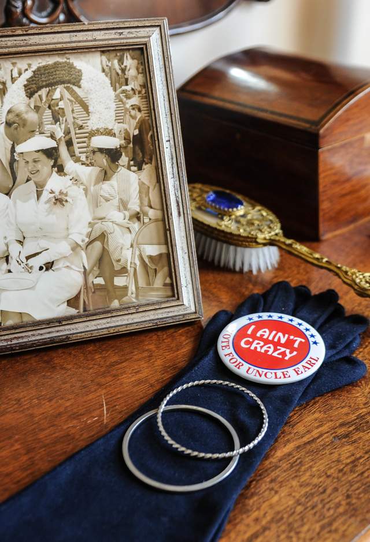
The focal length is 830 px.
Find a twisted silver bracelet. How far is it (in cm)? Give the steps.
Location: (203, 453)
Opposite edges: (156, 420), (267, 422)
Size in pixels = √((267 − 156)² + (422 − 420)²) = 111 px
True size ≈ 6.3 cm
Depth = focal length × true size / size in pixels = 830 × 6.3 / 111 = 47.1 cm
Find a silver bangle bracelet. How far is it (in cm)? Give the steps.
Location: (170, 485)
Opposite edges: (122, 452), (237, 455)
Size in pixels = √((237 − 122)² + (455 − 452)²) = 115 px
True size ≈ 6.4 cm
Depth = focal length × true size / size in pixels = 830 × 6.4 / 115 = 46.2 cm
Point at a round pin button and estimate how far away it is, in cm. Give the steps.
Location: (270, 348)
Opposite edges: (217, 343), (324, 352)
Size in pixels = √((324 − 217)² + (352 − 343)²) = 107 px
True size ≈ 6.9 cm
Depth = focal length × true size / size in pixels = 830 × 6.9 / 107 = 53.5 cm
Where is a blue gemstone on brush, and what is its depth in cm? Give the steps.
Location: (224, 200)
Opposite edges: (206, 195), (243, 205)
Size in pixels = √((243 − 206)² + (205 − 195)²) = 38 px
True size ≈ 3.1 cm
Depth = focal length × true size / size in pixels = 830 × 3.1 / 38 = 67.7 cm
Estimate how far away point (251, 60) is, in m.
0.769
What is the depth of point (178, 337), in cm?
57.9
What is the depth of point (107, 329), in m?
0.567
